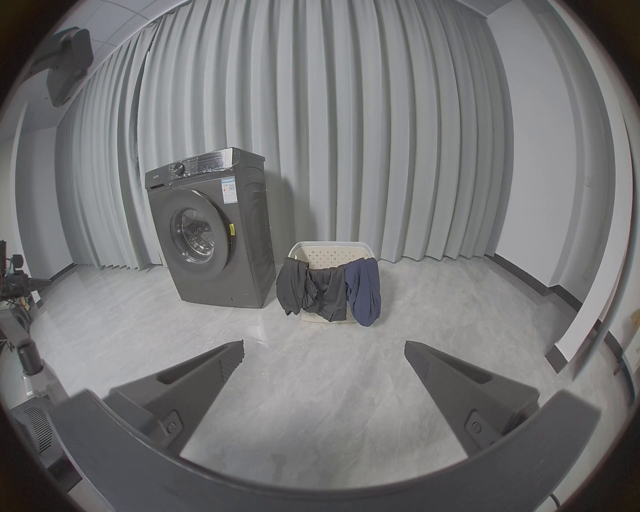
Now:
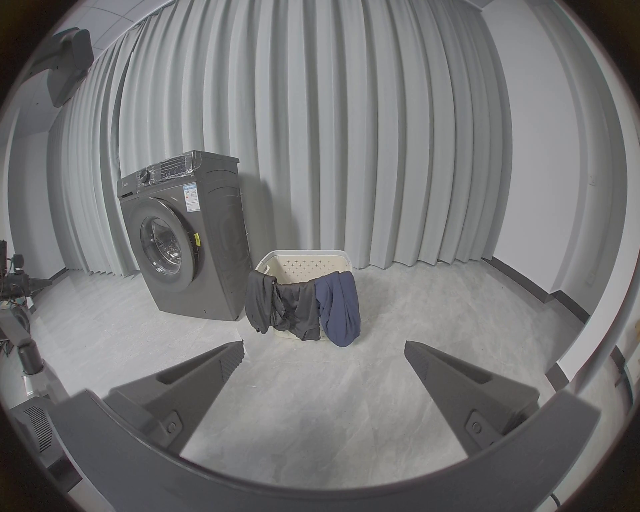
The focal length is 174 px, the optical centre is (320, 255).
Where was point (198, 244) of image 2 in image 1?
[232, 234]
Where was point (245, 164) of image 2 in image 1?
[268, 162]
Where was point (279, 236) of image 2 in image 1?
[298, 230]
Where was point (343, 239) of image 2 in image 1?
[358, 234]
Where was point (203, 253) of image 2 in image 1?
[235, 243]
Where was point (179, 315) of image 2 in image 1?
[203, 304]
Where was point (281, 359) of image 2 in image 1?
[309, 340]
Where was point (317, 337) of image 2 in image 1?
[343, 317]
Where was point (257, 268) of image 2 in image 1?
[289, 256]
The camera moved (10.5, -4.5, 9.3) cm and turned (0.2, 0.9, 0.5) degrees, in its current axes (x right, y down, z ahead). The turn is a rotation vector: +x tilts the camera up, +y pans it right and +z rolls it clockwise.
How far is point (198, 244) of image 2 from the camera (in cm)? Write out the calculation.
Same point in image 1: (232, 234)
Lens distortion: too large to triangulate
Depth by eye ≈ 65.1 cm
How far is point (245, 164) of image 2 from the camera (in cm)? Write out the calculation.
Same point in image 1: (268, 162)
Lens distortion: too large to triangulate
Depth by eye ≈ 100.4 cm
